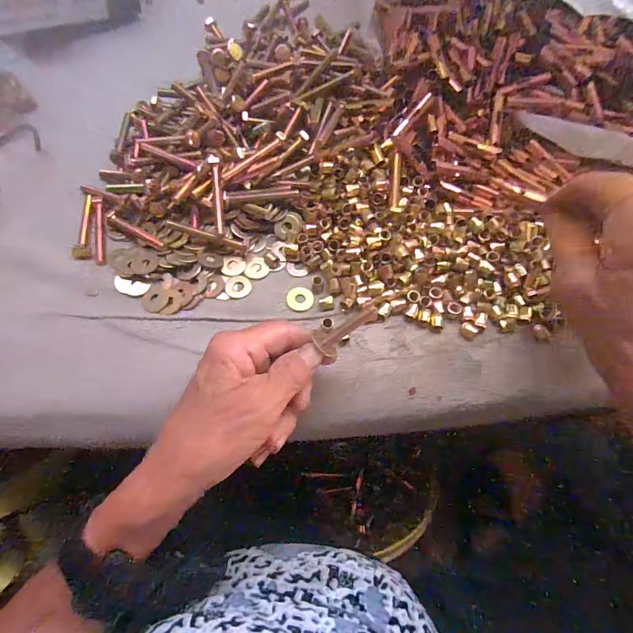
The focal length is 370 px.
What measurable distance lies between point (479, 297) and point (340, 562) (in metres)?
0.232

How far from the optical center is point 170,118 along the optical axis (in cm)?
34.7

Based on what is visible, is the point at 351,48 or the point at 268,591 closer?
the point at 268,591

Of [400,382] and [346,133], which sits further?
[346,133]

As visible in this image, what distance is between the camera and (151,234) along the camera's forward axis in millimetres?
303

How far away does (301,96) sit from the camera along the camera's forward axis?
333 millimetres

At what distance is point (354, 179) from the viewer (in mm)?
312

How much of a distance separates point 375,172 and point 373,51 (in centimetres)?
13.1

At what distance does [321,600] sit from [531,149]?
0.395 m

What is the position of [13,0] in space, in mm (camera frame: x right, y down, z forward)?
(-316, -329, 383)

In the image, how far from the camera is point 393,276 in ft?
0.963

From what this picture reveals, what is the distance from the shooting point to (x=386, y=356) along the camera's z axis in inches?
10.78

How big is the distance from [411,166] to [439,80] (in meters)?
0.092

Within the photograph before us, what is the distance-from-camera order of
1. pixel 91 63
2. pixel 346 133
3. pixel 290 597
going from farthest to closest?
pixel 91 63 → pixel 346 133 → pixel 290 597

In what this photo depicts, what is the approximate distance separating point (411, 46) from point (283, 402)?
0.349 meters

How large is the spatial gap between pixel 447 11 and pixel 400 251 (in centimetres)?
26.1

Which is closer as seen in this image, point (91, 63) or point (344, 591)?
point (344, 591)

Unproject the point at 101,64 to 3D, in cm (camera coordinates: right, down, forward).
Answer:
(-26.9, -31.6, 46.2)

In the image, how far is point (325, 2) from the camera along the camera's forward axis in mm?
472

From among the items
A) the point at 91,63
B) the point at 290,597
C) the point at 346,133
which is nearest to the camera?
the point at 290,597

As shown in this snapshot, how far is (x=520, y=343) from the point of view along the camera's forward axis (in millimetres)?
280

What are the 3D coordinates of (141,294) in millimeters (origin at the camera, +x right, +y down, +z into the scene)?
(-138, -18, 289)

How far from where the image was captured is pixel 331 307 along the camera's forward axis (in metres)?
0.287
